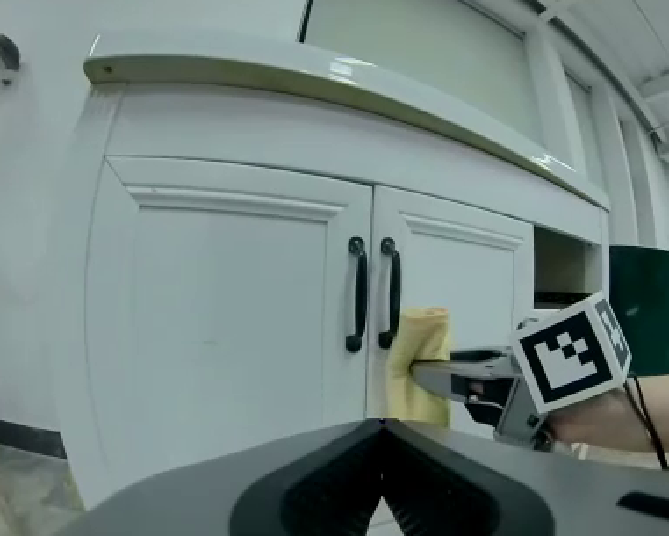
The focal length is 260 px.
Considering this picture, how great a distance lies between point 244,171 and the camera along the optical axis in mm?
263

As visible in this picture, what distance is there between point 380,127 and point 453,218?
0.150 m

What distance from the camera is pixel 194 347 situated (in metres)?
0.241

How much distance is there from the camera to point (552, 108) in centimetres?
130.6

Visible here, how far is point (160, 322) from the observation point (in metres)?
0.235

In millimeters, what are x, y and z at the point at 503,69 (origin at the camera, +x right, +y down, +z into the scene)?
(1043, -1337, 1305)

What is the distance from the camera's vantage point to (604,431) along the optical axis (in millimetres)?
130

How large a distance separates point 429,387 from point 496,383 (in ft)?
0.243

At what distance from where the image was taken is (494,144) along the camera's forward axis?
0.332 m

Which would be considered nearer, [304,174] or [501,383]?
[501,383]

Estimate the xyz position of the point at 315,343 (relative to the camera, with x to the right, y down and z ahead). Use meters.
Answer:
(-0.021, 0.079, 0.271)

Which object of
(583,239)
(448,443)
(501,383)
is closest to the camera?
(448,443)

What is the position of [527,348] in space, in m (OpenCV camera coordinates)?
(0.136, 0.057, 0.153)

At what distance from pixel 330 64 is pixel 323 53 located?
17 mm

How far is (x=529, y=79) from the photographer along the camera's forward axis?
4.553ft

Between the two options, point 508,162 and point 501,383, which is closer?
point 501,383

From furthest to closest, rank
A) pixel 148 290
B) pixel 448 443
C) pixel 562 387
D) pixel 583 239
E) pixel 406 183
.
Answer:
pixel 583 239
pixel 406 183
pixel 148 290
pixel 562 387
pixel 448 443

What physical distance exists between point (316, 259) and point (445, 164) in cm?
21.6

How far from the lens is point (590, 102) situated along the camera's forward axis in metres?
1.625

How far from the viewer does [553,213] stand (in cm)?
38.5

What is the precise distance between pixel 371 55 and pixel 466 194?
1.120 m

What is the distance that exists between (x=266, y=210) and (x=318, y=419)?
0.746 feet

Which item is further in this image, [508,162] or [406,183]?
[508,162]
